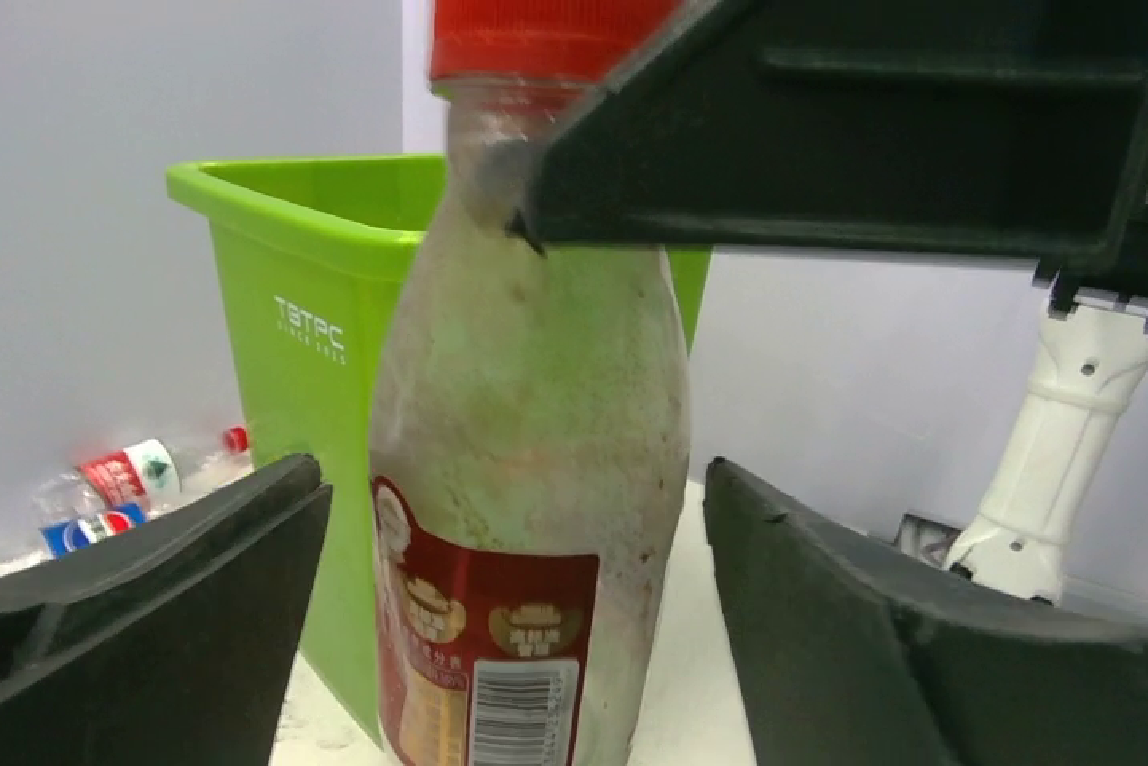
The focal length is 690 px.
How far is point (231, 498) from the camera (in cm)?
11.2
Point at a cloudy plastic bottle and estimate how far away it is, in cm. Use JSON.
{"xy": [531, 415], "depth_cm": 9.7}
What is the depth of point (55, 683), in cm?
6.6
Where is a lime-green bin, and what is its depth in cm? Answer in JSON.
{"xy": [300, 304], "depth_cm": 37.5}
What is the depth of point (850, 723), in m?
0.08
